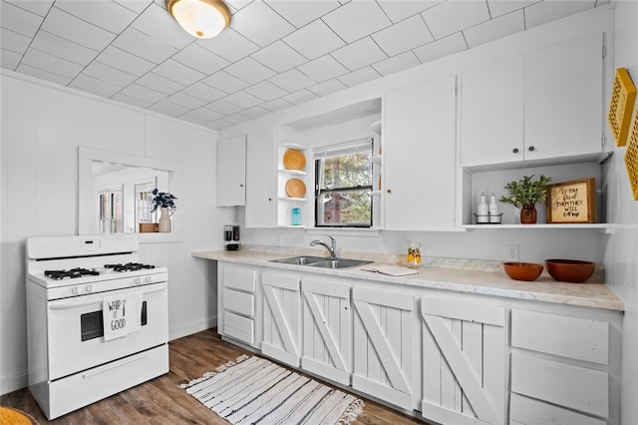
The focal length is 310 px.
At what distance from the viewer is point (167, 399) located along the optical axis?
2250 millimetres

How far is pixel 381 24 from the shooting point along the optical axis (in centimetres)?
187

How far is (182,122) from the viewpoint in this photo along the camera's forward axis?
359 centimetres

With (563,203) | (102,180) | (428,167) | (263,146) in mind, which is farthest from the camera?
(102,180)

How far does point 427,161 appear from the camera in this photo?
2.30 metres

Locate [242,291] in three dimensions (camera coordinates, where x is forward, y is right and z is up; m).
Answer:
(3.06, -0.75, -0.78)

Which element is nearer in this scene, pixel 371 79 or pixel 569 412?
pixel 569 412

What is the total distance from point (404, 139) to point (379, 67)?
23.0 inches

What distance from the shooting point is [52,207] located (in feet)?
8.64

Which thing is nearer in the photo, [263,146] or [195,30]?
[195,30]

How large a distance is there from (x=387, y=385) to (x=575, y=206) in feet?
5.37

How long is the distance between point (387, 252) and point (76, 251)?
8.90 feet

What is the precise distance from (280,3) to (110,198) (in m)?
5.48

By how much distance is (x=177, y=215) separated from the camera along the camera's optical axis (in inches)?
139

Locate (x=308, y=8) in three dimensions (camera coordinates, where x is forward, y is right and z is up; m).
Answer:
(1.73, -0.06, 1.14)

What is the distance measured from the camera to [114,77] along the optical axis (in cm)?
252

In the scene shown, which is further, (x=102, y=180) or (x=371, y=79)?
(x=102, y=180)

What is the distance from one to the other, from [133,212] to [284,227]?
338 centimetres

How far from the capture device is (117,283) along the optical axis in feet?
7.71

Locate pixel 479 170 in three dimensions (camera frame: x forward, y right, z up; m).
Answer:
(2.28, 1.19, 0.31)

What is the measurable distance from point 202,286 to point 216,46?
272cm

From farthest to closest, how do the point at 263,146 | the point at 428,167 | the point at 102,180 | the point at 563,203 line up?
the point at 102,180 > the point at 263,146 > the point at 428,167 > the point at 563,203

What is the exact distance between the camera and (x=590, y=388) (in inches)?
57.4
